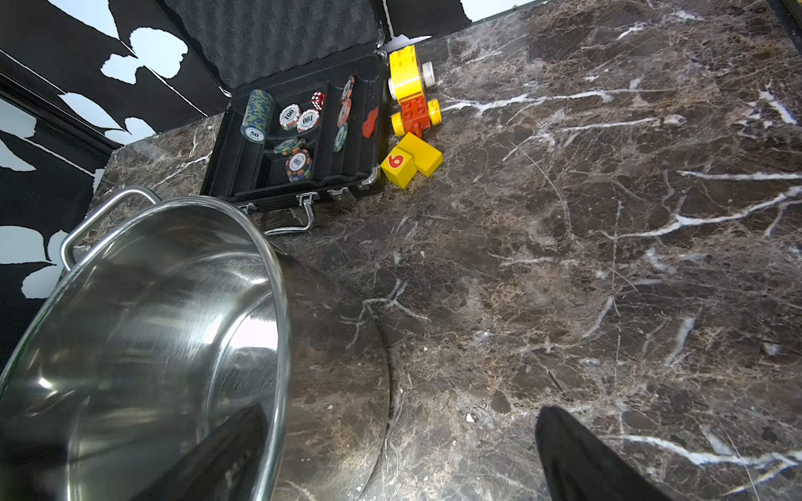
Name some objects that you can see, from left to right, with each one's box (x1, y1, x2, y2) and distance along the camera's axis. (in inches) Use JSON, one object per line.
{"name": "stainless steel pot", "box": [0, 188, 389, 501], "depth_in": 11.7}
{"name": "black poker chip case", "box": [162, 0, 389, 213], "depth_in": 16.5}
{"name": "poker chip", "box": [273, 138, 306, 156], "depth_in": 15.7}
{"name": "poker chip", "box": [279, 104, 301, 131], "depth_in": 17.5}
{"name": "poker chip", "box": [286, 149, 312, 182], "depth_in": 15.1}
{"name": "poker chip", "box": [297, 109, 320, 132], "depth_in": 16.9}
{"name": "yellow toy block", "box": [381, 146, 418, 189], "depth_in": 12.8}
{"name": "yellow toy block", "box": [389, 45, 423, 102], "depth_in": 12.6}
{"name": "yellow toy block", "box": [397, 133, 444, 177], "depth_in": 13.2}

